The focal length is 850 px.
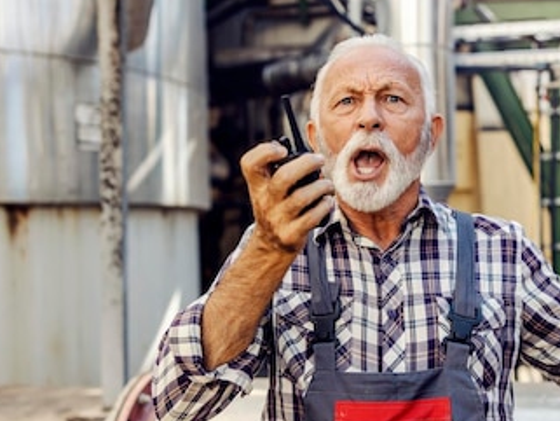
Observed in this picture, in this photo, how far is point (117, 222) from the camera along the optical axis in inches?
182

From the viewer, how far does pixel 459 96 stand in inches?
380

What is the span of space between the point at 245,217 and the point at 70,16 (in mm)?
3621

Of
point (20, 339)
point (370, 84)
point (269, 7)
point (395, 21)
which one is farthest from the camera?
point (269, 7)

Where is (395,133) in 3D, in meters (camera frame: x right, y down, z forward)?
(0.21, -0.14, 1.56)

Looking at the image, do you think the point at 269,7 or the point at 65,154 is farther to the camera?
the point at 269,7

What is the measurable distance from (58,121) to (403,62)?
14.1 feet

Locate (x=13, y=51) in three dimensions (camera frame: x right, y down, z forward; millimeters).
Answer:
(-1633, -977, 5544)

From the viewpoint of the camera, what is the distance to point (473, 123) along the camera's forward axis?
31.6ft

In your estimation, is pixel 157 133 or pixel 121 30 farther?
pixel 157 133

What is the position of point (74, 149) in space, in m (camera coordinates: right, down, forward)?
(-1.29, -0.38, 5.61)

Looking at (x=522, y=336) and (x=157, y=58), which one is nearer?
(x=522, y=336)

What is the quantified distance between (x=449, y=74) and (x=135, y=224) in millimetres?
2469

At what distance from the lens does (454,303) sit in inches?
59.0

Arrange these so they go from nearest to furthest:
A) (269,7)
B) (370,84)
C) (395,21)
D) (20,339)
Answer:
(370,84) → (395,21) → (20,339) → (269,7)

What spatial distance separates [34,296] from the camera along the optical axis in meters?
5.59

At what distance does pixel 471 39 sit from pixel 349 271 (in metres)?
3.92

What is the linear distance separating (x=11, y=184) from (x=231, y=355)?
4.37 metres

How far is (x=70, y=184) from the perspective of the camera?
5.59 meters

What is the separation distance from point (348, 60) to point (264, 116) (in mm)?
7338

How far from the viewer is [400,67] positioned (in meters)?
1.60

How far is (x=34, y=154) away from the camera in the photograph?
18.1 ft

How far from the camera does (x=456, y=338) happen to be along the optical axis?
4.84 feet
